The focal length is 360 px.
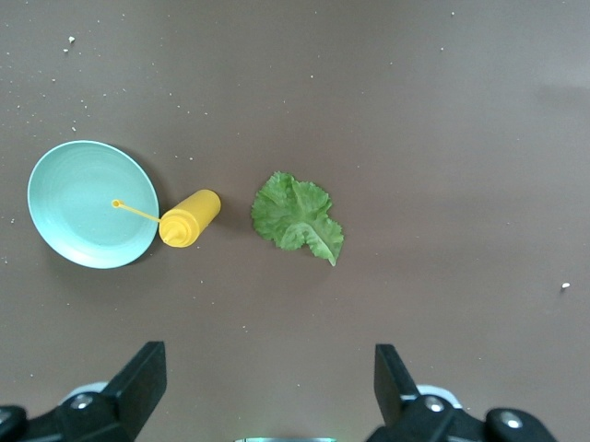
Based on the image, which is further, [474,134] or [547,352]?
[547,352]

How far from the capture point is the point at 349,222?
1.855 ft

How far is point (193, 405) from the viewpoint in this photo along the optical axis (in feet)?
2.175

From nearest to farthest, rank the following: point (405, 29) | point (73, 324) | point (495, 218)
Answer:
1. point (405, 29)
2. point (495, 218)
3. point (73, 324)

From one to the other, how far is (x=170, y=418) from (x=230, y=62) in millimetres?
641

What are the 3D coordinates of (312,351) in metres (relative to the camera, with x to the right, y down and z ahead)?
(0.026, 0.227, 0.628)

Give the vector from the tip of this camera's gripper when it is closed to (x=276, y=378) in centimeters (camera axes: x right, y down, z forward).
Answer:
(-2.8, 22.2, 48.0)

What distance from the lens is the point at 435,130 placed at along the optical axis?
0.527 meters

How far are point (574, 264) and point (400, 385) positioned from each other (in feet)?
2.057

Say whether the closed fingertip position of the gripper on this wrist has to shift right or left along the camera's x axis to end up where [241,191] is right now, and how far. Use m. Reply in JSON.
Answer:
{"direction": "left", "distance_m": 0.076}

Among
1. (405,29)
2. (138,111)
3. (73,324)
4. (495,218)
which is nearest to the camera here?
(405,29)

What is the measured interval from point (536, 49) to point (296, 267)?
47.3cm

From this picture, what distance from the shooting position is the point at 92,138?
1.756ft

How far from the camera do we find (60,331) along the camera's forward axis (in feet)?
2.051

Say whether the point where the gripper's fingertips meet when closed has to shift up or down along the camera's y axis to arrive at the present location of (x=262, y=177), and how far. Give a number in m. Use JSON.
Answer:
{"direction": "up", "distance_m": 0.129}

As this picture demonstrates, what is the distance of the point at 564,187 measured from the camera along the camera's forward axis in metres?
0.546

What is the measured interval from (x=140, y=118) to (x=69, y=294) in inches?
12.94

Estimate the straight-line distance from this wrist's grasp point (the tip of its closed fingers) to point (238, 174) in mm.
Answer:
414

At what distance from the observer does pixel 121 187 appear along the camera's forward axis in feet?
1.802

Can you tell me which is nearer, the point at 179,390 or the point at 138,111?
the point at 138,111

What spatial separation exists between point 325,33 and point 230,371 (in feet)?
1.890

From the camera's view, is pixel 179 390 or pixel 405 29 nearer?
pixel 405 29

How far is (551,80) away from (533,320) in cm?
38.9

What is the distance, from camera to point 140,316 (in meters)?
0.615

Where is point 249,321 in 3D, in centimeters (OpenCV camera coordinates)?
(-8.3, 17.1, 61.4)

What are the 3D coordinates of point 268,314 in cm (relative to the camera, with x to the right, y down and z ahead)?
(-4.9, 15.7, 61.0)

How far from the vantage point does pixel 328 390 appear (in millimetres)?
650
